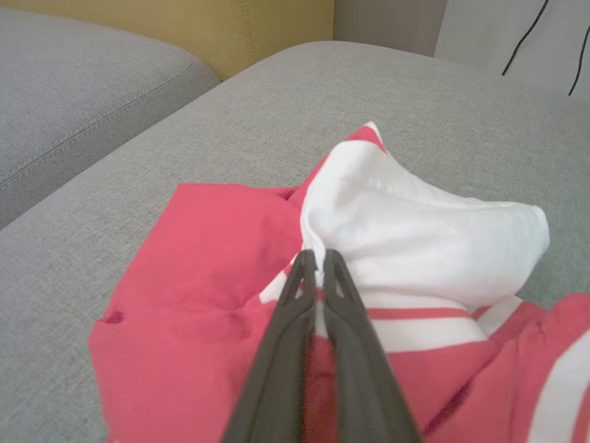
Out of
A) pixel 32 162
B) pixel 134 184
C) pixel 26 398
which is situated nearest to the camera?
pixel 26 398

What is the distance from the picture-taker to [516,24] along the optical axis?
0.73m

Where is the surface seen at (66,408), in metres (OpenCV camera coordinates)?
(-0.100, 0.081, 0.130)

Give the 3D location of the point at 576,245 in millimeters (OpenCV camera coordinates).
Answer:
(198, 17, 191)

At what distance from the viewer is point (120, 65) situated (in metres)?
0.46

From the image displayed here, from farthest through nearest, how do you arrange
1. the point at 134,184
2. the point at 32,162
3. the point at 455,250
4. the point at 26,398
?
the point at 32,162 > the point at 134,184 > the point at 26,398 > the point at 455,250

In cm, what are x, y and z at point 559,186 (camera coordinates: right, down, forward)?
(22.1, -3.0, 23.1)

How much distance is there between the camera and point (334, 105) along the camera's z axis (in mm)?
309

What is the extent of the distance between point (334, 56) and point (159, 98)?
257mm

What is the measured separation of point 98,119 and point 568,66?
1072mm

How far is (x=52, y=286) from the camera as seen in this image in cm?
17.4

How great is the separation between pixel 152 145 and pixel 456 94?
0.32 m

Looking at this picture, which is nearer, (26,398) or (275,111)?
(26,398)

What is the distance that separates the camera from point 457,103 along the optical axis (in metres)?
0.32

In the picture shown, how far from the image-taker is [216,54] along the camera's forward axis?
53.4 centimetres

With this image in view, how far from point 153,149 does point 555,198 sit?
336 millimetres

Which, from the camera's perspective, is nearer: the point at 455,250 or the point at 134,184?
the point at 455,250

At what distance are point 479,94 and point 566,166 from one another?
13.2cm

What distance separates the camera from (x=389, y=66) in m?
0.39

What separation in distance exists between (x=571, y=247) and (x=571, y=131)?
173 mm

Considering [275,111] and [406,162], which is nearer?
[406,162]

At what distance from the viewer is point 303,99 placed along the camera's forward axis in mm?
321

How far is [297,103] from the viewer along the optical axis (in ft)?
1.03
